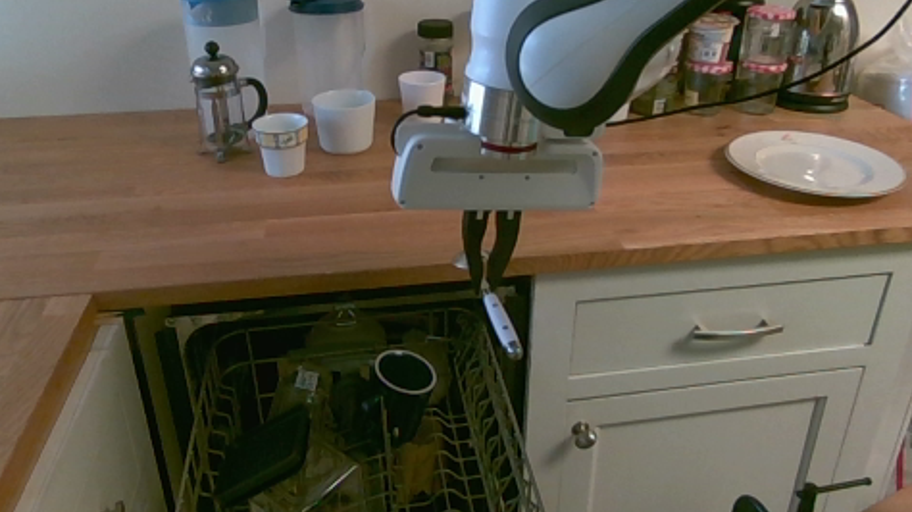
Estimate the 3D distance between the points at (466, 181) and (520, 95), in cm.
16.4
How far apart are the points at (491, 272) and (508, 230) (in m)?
0.053
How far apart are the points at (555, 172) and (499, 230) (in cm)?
8.0
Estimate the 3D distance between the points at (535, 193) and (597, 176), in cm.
6.2
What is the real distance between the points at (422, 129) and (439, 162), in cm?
3.7
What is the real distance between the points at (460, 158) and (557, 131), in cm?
9.2
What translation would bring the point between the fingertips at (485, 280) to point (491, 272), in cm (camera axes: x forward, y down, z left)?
-0.7, -0.9, -0.6
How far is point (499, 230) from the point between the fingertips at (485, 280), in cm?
6.4
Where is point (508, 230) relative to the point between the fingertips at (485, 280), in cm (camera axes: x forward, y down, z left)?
-3.1, -5.3, -2.1
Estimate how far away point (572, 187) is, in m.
0.752
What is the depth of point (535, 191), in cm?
74.6
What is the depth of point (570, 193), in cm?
75.4
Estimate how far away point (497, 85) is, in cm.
67.9
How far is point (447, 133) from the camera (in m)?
0.705
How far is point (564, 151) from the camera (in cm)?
73.5
